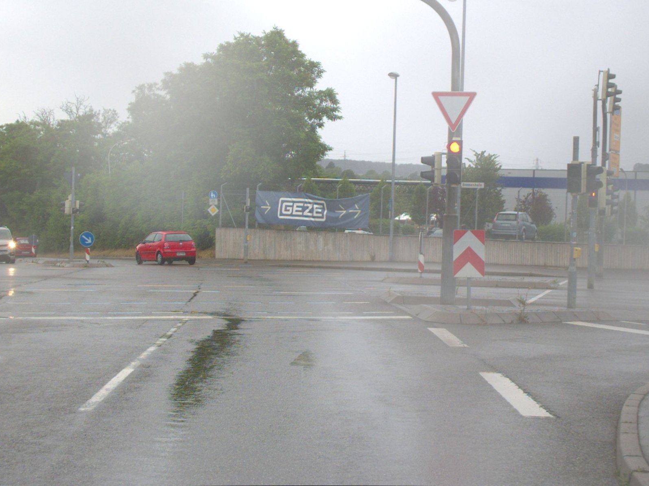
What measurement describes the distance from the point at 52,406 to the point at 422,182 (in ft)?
38.6

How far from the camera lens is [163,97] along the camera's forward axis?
7820 centimetres

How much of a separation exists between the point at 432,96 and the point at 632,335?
6.42 meters

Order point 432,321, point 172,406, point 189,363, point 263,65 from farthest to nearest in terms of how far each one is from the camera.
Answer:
point 263,65
point 432,321
point 189,363
point 172,406

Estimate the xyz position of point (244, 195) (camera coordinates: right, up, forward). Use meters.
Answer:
(-3.86, 2.27, 66.86)

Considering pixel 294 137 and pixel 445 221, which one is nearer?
pixel 445 221

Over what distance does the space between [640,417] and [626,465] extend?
1822mm

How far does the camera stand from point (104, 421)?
10.4 metres

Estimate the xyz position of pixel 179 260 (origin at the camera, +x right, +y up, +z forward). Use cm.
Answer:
(-615, -73, 5886)

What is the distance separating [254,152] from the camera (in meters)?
67.5

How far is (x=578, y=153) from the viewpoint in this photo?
21686mm

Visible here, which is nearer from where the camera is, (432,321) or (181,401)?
(181,401)

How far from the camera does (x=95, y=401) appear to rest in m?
11.7

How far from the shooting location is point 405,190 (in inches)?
1012

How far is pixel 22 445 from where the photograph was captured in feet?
30.7

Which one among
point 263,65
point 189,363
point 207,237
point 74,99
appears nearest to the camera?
point 189,363

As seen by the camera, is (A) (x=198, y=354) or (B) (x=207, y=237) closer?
(A) (x=198, y=354)

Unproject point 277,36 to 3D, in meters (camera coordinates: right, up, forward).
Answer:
(-2.26, 9.95, 67.29)

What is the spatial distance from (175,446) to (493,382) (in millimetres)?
5035

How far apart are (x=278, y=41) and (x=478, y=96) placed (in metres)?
45.0

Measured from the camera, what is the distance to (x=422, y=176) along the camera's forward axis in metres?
21.9

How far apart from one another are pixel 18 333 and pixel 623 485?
1217 cm

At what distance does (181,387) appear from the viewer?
12.6m
